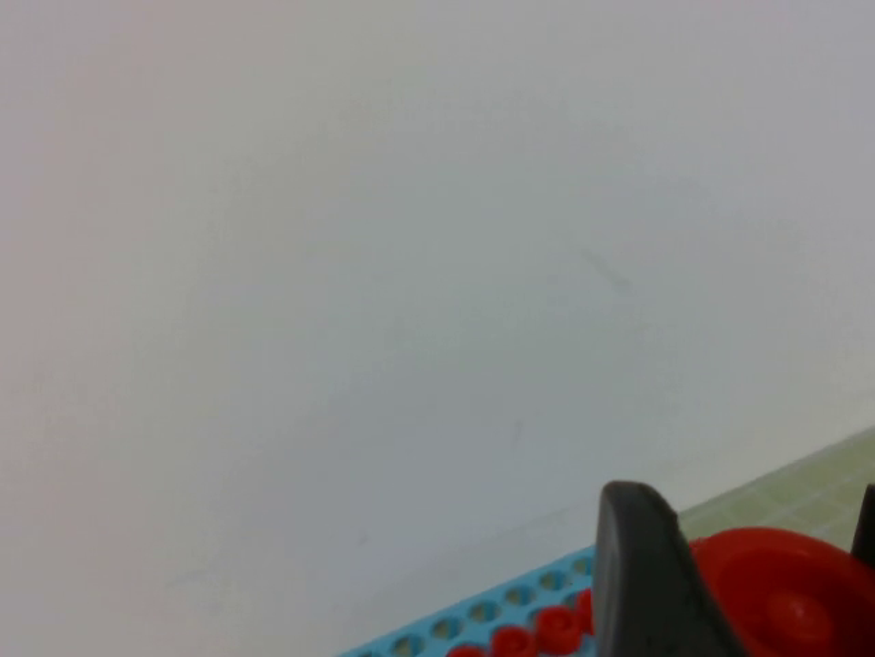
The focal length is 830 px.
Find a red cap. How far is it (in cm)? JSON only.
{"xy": [557, 626], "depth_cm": 53.7}
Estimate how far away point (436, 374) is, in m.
0.611
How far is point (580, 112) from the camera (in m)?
0.582
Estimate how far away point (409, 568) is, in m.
0.667
